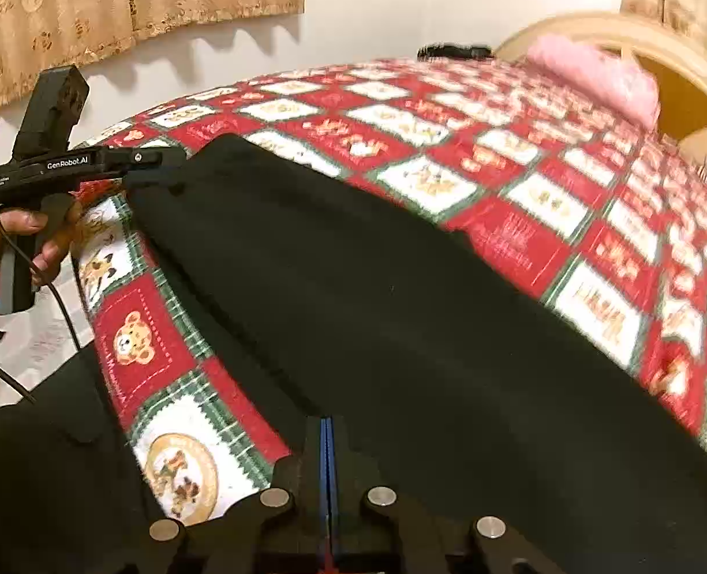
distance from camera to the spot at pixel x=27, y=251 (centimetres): 19.7
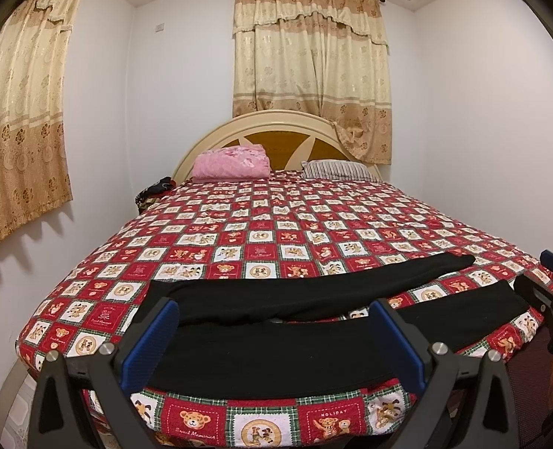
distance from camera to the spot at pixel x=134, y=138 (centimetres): 181.0
